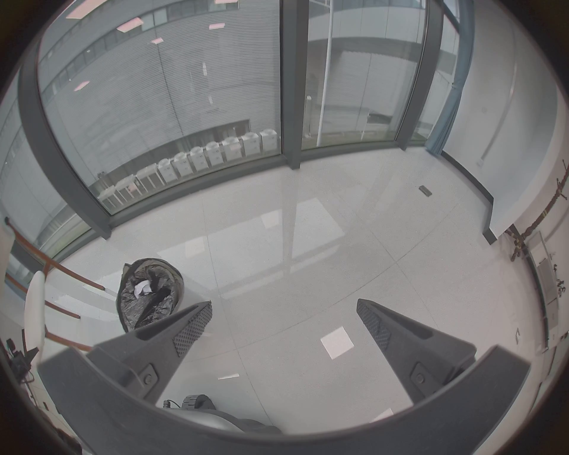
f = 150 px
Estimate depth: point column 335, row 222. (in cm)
Point column 335, row 222 has a depth from the camera of 77.9 cm.
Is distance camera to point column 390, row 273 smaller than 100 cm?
Yes.
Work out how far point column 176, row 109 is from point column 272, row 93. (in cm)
Measured point to point, point column 176, row 109 and point column 272, row 93 are 54.9 cm apart.
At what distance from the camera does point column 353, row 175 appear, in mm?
Measured from the camera, point column 353, row 175 is 1042 mm away.
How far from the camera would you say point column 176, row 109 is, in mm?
Point column 176, row 109 has a depth from the camera of 581 mm.
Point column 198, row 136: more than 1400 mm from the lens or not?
No.
